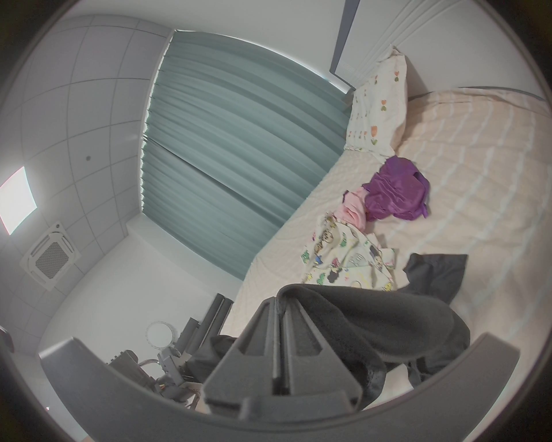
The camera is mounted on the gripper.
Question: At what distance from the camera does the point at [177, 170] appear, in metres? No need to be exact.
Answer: Somewhere near 1.86 metres.

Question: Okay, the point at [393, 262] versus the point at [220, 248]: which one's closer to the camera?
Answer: That would be the point at [393, 262].

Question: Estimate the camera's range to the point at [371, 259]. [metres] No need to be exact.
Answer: Estimated at 0.29 metres.

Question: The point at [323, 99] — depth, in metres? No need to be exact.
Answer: Somewhere near 1.13 metres.

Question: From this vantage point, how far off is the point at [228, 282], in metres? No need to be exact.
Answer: About 2.81 metres from the camera.

